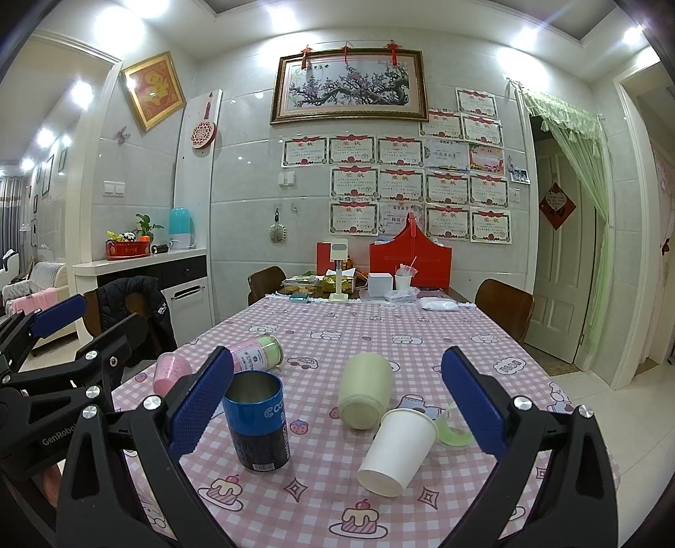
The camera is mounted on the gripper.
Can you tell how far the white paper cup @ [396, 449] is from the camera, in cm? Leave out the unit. 21.7
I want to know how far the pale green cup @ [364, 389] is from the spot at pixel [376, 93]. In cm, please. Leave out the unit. 161.2
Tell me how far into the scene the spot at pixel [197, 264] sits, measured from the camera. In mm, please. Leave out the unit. 1526
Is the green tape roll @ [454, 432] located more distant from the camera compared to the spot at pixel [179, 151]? No
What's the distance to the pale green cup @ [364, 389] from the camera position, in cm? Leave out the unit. 31.6
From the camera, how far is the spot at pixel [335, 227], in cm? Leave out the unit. 148.6
